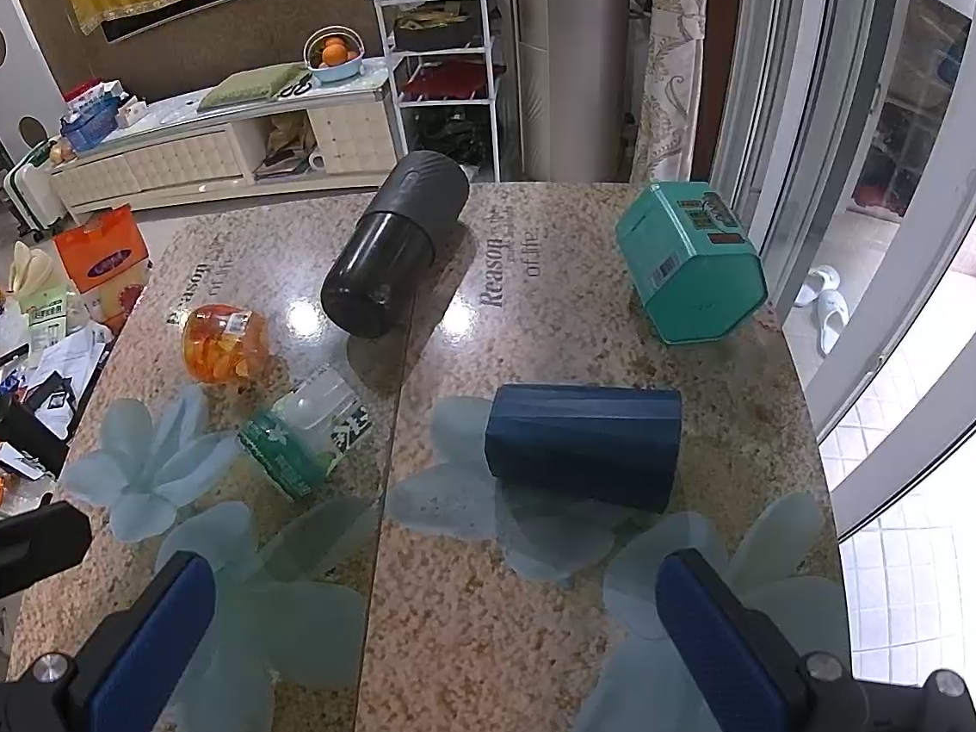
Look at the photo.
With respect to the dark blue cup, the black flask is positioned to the left in the frame.
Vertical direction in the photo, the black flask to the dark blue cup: down.
